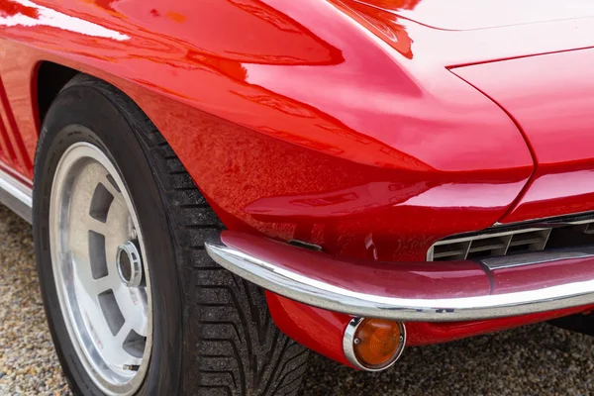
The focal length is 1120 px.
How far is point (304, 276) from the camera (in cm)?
153.7
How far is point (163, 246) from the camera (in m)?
1.701
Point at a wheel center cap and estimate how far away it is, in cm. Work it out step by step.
Location: (129, 264)
Endpoints: (126, 243), (133, 286)
Size in the image = sqrt((133 - 126)**2 + (286 - 243)**2) = 44 px
Physical size ~ 7.3 cm
Depth = focal length * physical size / size in the image = 1120 * 7.3 / 44 = 185.8 cm
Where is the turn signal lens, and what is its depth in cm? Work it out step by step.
Location: (377, 343)
Endpoints: (361, 363), (394, 322)
Size in the image = sqrt((394 - 361)**2 + (363 - 322)**2) = 53 px
Physical size ~ 7.6 cm
Depth = focal length * physical size / size in the image = 1120 * 7.6 / 53 = 160.6 cm
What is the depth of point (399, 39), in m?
1.569
